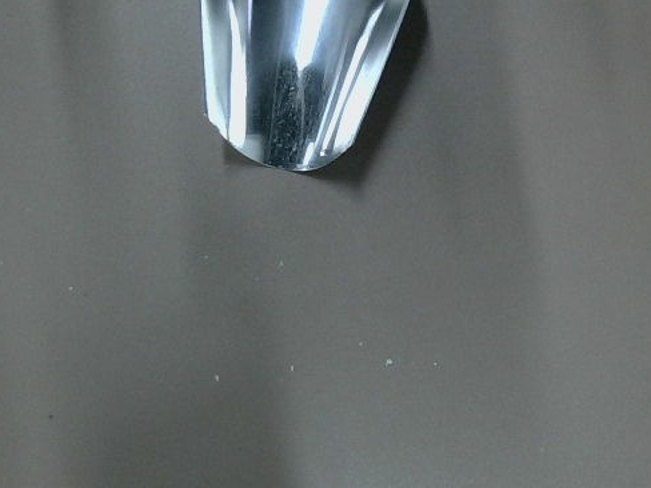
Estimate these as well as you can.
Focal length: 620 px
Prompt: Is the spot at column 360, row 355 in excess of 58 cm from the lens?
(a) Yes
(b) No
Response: b

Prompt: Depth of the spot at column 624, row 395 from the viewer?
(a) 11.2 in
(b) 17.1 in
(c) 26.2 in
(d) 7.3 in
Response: a

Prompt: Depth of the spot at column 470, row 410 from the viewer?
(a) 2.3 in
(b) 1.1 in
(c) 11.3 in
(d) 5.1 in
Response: c

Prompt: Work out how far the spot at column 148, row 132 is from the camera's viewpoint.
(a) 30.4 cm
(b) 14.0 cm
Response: a

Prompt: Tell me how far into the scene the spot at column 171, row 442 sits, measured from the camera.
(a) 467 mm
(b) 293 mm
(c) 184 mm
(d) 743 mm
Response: b

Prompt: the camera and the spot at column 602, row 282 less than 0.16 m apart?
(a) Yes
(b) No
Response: b

